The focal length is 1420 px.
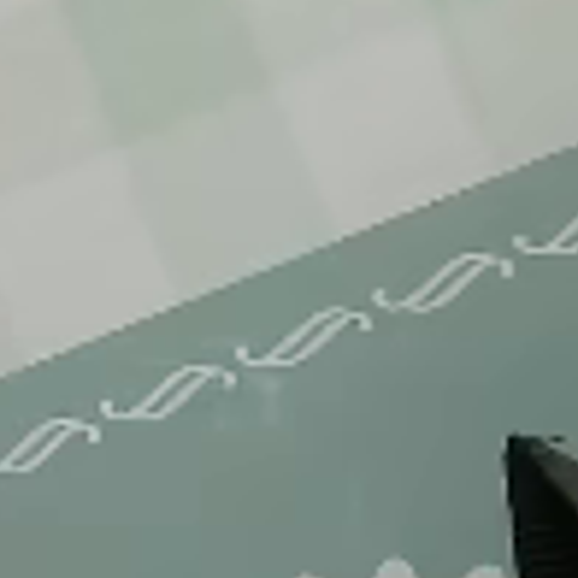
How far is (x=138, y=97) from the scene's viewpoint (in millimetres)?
324

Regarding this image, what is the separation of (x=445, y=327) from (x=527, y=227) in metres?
0.030

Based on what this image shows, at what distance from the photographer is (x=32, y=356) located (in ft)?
1.092

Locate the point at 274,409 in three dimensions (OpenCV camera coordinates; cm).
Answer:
(-0.3, 2.8, 33.3)

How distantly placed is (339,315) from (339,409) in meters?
0.022

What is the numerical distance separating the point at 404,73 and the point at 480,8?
2.2cm

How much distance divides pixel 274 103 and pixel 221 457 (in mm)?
84

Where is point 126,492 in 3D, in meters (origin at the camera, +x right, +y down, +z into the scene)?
(-0.038, 0.048, 0.336)

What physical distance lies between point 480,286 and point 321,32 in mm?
69

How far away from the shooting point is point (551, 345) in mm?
329

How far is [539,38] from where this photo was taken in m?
0.320

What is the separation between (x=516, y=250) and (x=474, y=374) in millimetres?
30

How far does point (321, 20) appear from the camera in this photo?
32.1 centimetres

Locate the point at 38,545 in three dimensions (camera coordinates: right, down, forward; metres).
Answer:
(-0.060, 0.061, 0.339)

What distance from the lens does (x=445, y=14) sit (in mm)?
320

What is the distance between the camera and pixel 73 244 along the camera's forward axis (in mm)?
329

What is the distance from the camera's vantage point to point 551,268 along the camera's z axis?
0.327 meters

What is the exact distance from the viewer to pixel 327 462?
0.334 meters
